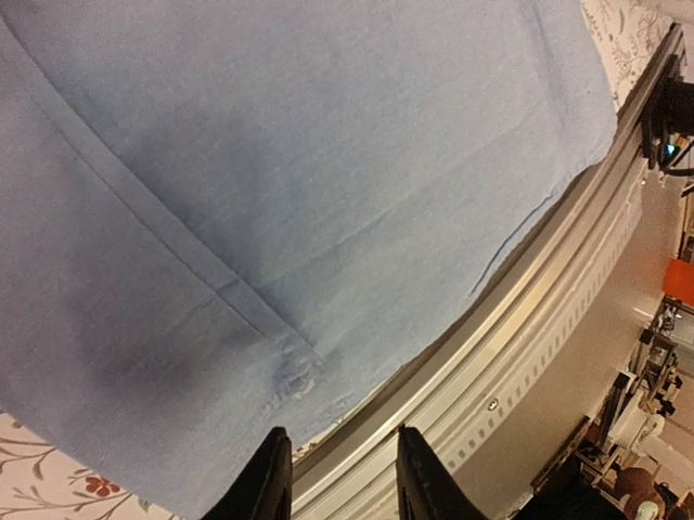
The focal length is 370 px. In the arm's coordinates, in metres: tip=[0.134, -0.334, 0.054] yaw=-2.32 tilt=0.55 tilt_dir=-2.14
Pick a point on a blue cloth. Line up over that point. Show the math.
Blue cloth: at (261, 195)
Going straight down, the gripper lands at: (280, 360)
Gap right in the picture ≈ -0.002 m
Gap up in the picture ≈ 0.061 m
Picture right, in the arm's axes = (cos(yaw), sin(yaw)) = (cos(-2.32), sin(-2.32)) = (-0.681, -0.732)
Picture up, in the arm's axes = (-sin(yaw), cos(yaw)) = (0.732, -0.681)
Move = gap right × picture right + gap up × picture up = -0.002 × (-0.681, -0.732) + 0.061 × (0.732, -0.681) = (0.046, -0.040) m
New position = tip + move = (0.134, -0.334) + (0.046, -0.040) = (0.180, -0.374) m
Distance to move = √(0.046² + (-0.040)²) = 0.061 m
Lined up before the move (within 0.02 m)? 0.061 ≥ 0.02, so no
